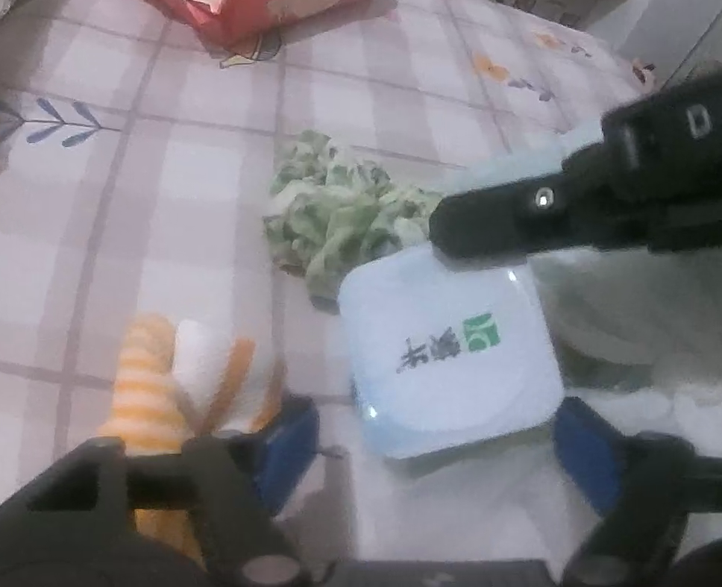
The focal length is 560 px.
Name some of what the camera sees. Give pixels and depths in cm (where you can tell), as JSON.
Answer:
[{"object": "pale blue tissue pack", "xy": [455, 359]}, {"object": "green crumpled cloth", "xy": [343, 210], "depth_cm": 21.2}, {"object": "orange-striped plush toy", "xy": [164, 389], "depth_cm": 14.3}, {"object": "pale plastic bag", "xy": [694, 367], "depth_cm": 14.9}]

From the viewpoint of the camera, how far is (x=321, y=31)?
1.201 ft

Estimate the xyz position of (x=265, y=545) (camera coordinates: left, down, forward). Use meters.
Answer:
(0.014, 0.033, 0.068)

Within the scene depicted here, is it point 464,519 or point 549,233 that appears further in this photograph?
point 464,519

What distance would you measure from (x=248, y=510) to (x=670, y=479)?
67 millimetres

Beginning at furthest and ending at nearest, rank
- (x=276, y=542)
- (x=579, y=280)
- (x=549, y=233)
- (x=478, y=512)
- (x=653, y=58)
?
1. (x=653, y=58)
2. (x=579, y=280)
3. (x=478, y=512)
4. (x=549, y=233)
5. (x=276, y=542)

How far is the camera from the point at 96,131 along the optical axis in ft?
0.80

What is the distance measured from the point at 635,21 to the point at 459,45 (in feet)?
4.47

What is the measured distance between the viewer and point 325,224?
8.34 inches

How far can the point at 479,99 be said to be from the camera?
1.233 ft

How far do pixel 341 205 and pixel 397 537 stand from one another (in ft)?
0.41

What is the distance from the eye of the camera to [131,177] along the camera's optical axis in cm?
23.6

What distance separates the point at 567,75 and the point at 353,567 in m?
0.50

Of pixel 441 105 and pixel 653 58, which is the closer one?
pixel 441 105

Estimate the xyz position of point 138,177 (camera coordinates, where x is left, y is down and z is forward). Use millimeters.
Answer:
(103, -52, 238)

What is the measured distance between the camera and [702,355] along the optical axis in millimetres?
149

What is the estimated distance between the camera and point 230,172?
259 mm

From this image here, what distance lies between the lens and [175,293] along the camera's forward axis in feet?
0.70
